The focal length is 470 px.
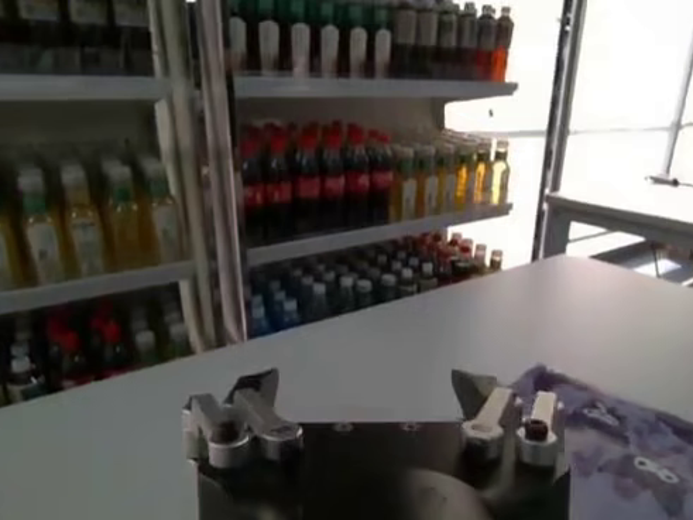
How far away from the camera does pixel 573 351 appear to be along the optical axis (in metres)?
0.506

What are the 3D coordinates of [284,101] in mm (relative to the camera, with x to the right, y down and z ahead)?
(-177, -449, 1324)

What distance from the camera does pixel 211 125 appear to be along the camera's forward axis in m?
0.799

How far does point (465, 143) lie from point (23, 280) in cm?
111.0

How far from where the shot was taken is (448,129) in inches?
61.97

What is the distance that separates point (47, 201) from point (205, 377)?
595 mm

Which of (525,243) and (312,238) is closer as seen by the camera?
(312,238)

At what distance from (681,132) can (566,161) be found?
1215 mm

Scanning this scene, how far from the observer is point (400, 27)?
3.710ft

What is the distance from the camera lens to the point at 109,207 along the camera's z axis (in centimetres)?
87.4

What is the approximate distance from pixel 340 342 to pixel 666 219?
0.929 metres

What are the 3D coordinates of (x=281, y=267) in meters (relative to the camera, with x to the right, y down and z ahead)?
(-0.180, 0.022, 1.286)

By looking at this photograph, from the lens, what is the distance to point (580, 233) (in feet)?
9.592

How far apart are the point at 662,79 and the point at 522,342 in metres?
3.150

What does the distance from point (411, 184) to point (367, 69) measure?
0.301 meters

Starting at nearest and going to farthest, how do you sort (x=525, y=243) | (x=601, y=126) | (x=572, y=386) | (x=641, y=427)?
(x=641, y=427), (x=572, y=386), (x=525, y=243), (x=601, y=126)

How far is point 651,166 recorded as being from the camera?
3.028m

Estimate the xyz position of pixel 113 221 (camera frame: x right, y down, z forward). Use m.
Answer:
(-0.444, -0.074, 0.878)

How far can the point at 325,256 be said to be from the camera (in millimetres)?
1369

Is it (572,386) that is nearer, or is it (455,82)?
(572,386)

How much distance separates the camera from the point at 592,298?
634 mm

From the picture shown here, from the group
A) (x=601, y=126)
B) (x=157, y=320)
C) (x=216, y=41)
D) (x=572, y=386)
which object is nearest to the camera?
(x=572, y=386)

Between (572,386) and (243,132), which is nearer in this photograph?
(572,386)
